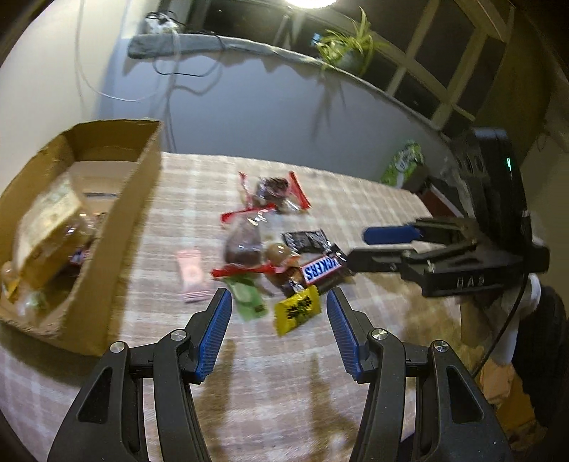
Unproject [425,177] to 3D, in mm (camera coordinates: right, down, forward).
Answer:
(727, -288, 893)

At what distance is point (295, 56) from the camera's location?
498 millimetres

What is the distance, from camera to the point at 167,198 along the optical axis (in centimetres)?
22.6

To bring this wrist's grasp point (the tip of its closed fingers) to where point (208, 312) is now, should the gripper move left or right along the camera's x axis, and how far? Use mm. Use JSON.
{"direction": "left", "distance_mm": 32}

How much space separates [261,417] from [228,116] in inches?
28.80

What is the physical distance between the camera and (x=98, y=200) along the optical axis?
7.17 inches

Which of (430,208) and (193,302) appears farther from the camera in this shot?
(430,208)

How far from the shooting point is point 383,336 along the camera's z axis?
70mm

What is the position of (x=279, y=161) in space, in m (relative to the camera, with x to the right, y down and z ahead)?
(-0.002, -0.278, 0.796)

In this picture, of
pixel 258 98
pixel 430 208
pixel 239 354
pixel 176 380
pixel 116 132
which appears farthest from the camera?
pixel 430 208

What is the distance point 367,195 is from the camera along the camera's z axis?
377 mm

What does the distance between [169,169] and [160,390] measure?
0.276 m

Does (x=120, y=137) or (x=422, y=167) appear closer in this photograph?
(x=120, y=137)

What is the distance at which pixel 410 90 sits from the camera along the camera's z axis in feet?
4.297

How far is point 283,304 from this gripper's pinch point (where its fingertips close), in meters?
0.042

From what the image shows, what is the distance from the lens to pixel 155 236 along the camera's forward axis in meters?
0.189

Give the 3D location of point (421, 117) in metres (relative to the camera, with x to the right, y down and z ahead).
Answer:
(0.646, -0.535, 0.732)

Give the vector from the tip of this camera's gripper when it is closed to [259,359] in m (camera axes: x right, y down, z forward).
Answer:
(-0.015, 0.059, 0.015)

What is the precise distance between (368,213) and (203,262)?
266mm

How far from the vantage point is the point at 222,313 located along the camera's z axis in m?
0.098

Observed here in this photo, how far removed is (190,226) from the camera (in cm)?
21.1

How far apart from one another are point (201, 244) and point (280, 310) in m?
0.098

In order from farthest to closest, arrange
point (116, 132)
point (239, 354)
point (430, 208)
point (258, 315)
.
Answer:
point (430, 208), point (116, 132), point (258, 315), point (239, 354)

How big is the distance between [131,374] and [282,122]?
764 mm

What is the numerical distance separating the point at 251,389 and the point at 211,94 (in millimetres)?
709

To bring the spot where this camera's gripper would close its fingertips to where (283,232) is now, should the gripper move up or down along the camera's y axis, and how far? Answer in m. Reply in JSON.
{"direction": "up", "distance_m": 0.037}
